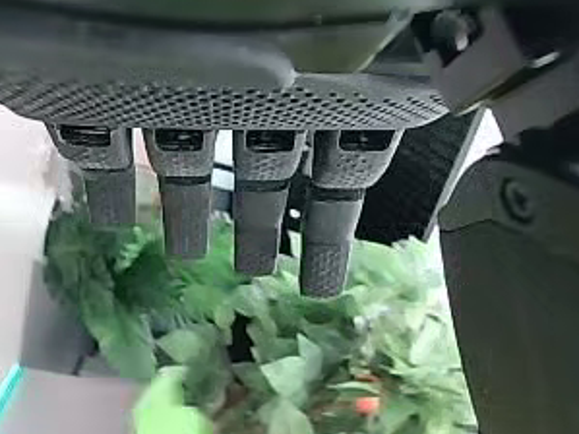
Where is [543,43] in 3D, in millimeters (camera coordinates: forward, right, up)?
(60, 22, 15)

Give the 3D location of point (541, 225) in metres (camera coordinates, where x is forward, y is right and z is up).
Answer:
(0.067, 0.026, -0.001)

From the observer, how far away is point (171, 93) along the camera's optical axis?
0.083 m

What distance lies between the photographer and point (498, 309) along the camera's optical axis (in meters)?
0.079

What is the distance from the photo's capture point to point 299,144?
0.430ft

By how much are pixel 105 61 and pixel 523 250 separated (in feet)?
0.164

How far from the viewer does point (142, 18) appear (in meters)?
0.055

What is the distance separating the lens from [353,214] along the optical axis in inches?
6.43

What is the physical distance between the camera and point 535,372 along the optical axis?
3.01 inches

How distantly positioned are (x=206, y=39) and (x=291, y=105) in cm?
3.2

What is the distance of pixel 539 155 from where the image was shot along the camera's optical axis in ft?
0.216

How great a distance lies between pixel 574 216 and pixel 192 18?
0.041 meters

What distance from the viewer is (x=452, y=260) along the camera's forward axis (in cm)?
8.5

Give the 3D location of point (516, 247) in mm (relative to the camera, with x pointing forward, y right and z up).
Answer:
(72, 26, -4)

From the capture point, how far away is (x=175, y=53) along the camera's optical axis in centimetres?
5.9
